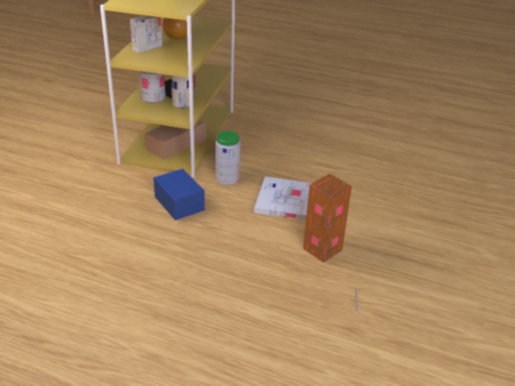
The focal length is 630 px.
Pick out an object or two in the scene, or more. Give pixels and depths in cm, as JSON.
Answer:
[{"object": "jar", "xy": [151, 87], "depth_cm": 182.1}]

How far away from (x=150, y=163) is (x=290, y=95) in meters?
0.671

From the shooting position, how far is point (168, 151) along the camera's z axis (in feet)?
6.210

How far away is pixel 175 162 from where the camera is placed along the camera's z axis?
1.888m

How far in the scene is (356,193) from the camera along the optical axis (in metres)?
1.808

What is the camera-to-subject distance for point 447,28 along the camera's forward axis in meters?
2.933

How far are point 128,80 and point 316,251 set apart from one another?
116.6cm

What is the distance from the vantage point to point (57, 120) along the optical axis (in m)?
2.092

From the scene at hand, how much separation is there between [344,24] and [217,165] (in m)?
1.432

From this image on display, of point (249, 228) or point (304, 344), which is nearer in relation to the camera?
point (304, 344)

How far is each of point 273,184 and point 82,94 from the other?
0.873 meters

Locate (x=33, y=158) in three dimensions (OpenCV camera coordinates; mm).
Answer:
(-672, -103, 1895)

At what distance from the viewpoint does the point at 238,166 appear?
1798 mm

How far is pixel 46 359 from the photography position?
1.283 meters

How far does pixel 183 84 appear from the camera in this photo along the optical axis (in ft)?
5.867

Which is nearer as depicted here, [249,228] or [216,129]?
[249,228]

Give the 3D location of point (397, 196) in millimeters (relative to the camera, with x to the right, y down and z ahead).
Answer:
(401, 10, 1803)

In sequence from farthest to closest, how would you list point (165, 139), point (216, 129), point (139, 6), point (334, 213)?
point (216, 129) → point (165, 139) → point (139, 6) → point (334, 213)
